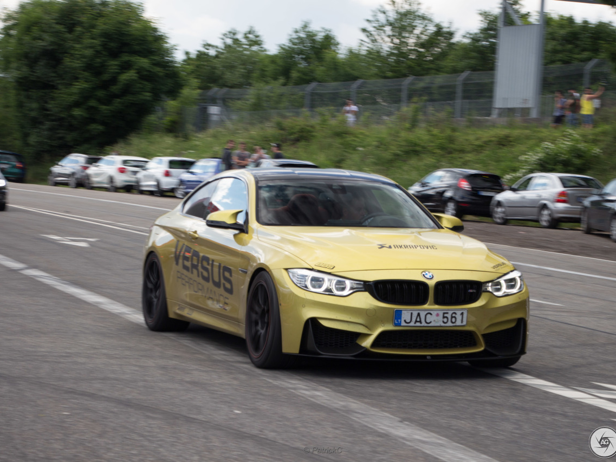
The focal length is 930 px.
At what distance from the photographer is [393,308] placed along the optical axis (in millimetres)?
5782

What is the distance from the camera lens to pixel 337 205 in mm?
7052

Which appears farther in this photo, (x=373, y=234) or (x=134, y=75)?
(x=134, y=75)

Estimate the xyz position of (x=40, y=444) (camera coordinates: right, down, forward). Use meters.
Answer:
(-1.23, 0.99, 4.33)

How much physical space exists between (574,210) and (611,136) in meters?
7.61

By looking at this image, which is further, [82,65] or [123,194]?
[82,65]

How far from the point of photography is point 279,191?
23.3 feet

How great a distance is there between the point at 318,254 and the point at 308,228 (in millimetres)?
681

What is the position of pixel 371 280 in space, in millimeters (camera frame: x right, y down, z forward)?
(393, 309, 5780)

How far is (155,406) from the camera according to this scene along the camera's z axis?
5.11 metres

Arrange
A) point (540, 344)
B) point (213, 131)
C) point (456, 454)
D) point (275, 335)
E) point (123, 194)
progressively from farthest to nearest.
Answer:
1. point (213, 131)
2. point (123, 194)
3. point (540, 344)
4. point (275, 335)
5. point (456, 454)

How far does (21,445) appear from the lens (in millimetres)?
4318

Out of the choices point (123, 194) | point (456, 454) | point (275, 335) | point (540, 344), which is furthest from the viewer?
point (123, 194)

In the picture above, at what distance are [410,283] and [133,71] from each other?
5091 cm

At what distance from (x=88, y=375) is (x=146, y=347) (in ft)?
3.71

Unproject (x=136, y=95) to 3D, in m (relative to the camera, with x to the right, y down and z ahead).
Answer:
(-10.22, -8.09, 55.76)

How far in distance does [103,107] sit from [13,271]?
147 ft

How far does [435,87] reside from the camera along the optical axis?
3874cm

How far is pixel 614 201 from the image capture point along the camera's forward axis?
20679 mm

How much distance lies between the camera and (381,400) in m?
5.40

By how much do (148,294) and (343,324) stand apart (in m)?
2.90

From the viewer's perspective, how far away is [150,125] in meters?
56.6

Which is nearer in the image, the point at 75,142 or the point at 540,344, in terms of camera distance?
the point at 540,344
